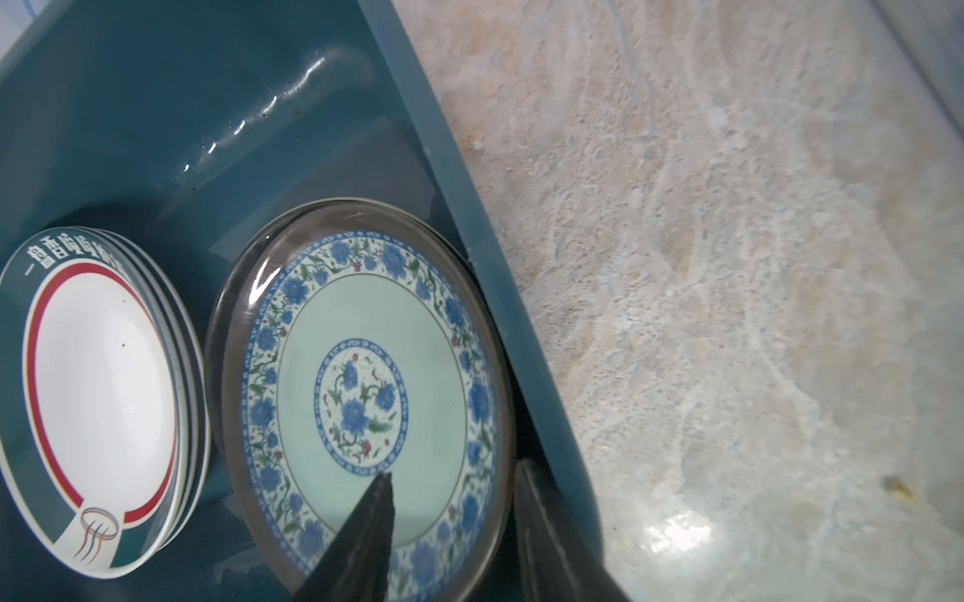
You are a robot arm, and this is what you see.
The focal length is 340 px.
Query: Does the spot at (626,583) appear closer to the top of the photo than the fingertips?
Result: no
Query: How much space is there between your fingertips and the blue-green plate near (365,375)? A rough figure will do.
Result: 3 in
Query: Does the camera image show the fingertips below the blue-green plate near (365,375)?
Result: yes
